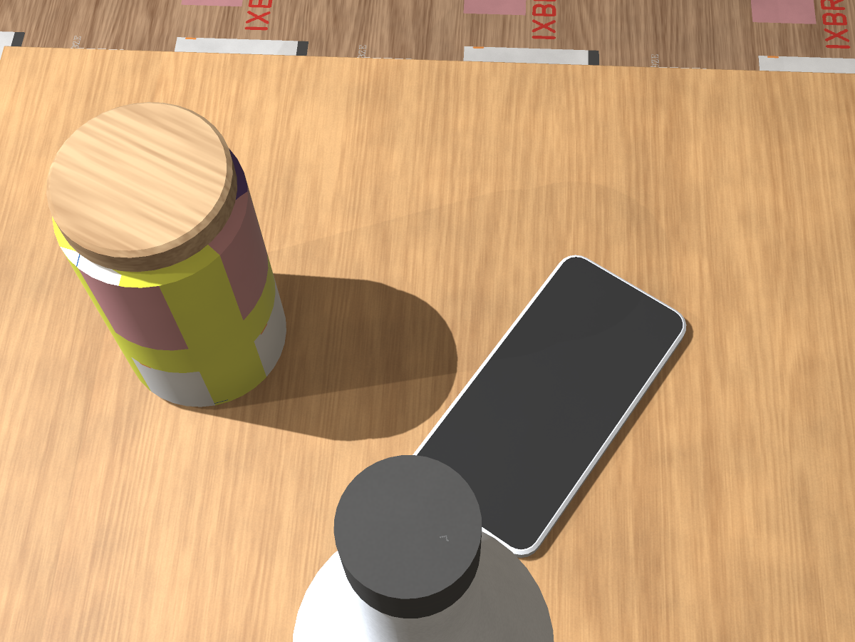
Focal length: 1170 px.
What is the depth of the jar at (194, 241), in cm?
49.1
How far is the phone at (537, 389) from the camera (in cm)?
56.9
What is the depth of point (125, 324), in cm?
49.8
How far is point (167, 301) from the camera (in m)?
0.47
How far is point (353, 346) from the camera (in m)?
0.59
